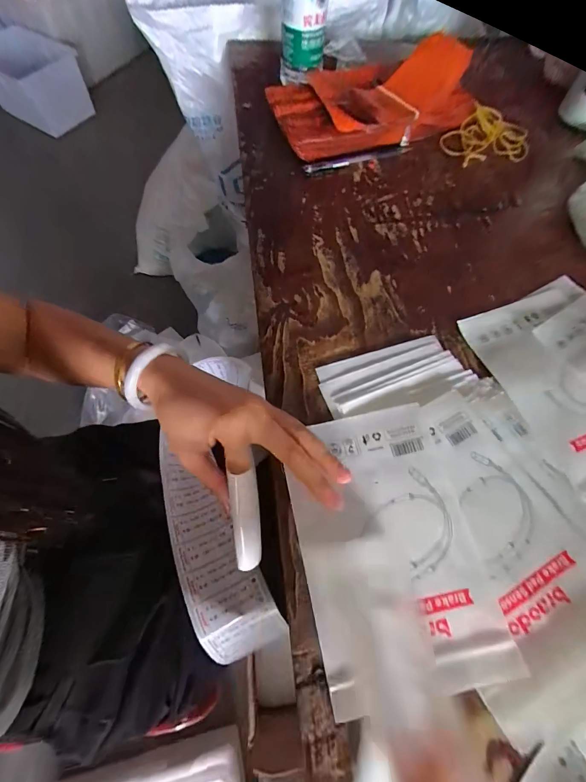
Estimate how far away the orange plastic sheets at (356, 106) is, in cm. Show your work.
Edges: (273, 114), (472, 55)
Physical size ≈ 28.8 cm
Size in pixels = √((472 - 273)² + (114 - 55)²) = 208 px
Focal length ≈ 330 px
Depth = focal length × physical size / size in pixels = 330 × 28.8 / 208 = 45.7 cm
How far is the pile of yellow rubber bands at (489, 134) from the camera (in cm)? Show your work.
Edges: (439, 138), (528, 138)
Physical size ≈ 12.4 cm
Size in pixels = 528 - 439 = 89 px
Depth = focal length × physical size / size in pixels = 330 × 12.4 / 89 = 46.0 cm
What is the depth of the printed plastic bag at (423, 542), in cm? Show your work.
Edges: (382, 410), (453, 694)
Physical size ≈ 22.4 cm
Size in pixels = √((453 - 382)² + (694 - 410)²) = 293 px
Depth = focal length × physical size / size in pixels = 330 × 22.4 / 293 = 25.2 cm
